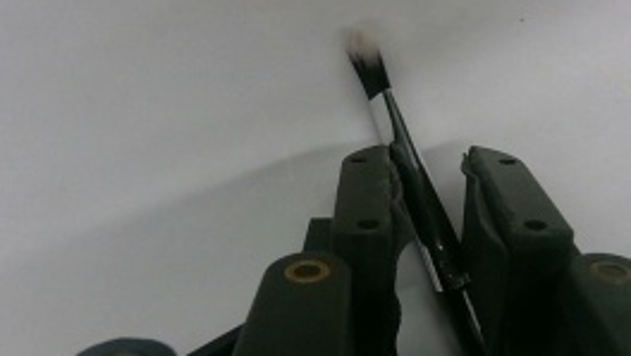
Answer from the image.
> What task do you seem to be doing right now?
Grasping a brush
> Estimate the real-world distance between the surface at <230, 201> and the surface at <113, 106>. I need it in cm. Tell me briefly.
Roughly 3.1 cm in a straight line.
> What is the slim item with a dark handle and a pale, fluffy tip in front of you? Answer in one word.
Brush
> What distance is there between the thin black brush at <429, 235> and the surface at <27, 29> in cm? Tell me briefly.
About 9.1 cm apart.
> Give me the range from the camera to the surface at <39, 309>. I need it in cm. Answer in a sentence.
The depth is 11.5 cm.
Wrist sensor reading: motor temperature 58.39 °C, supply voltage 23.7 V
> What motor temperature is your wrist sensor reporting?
58.39 °C
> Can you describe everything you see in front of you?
A slim brush with a dark handle and pale-tipped bristles lies on a plain white or light grey surface. My two dark gripper jaws are open on either side of its handle. Nothing else stands out on the surface.
